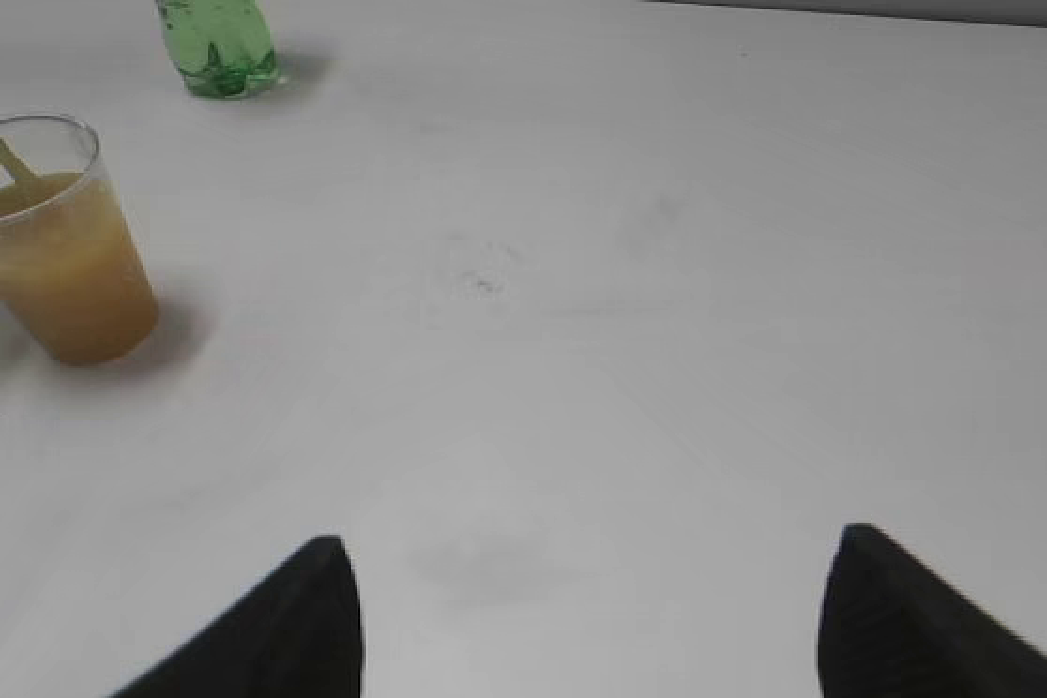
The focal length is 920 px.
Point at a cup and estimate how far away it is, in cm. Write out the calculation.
Position in the image: (74, 242)
Edges: (79, 121), (79, 364)
Apparent size = 364 - 121 = 243 px
Real size: about 10.8 cm
Depth = focal length * real size / apparent size = 920 * 10.8 / 243 = 40.9 cm
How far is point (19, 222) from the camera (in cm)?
36.1
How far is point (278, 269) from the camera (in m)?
0.472
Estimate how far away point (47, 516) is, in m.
0.379
